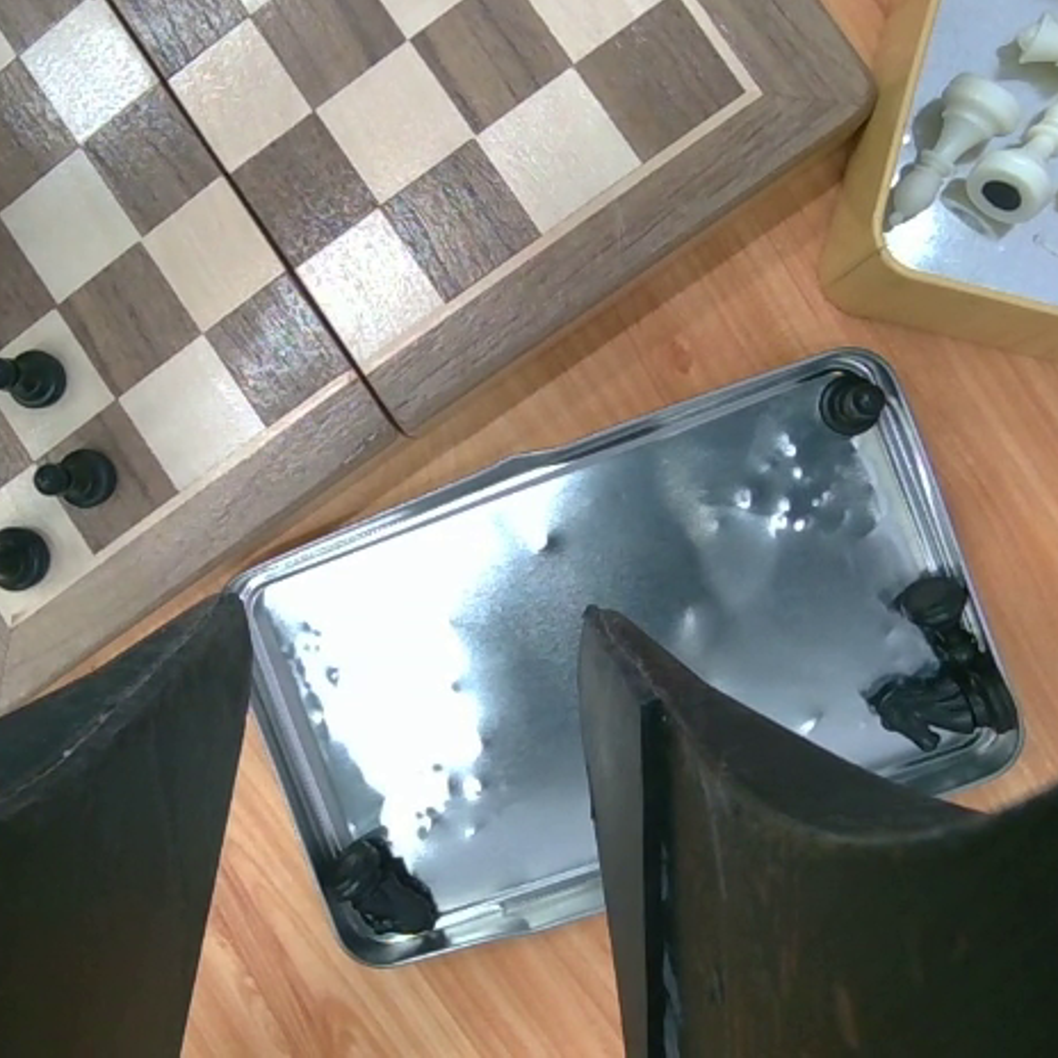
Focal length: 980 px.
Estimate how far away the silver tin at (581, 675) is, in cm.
26.9
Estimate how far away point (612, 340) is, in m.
0.270
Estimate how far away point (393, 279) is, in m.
0.251
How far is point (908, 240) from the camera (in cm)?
25.7
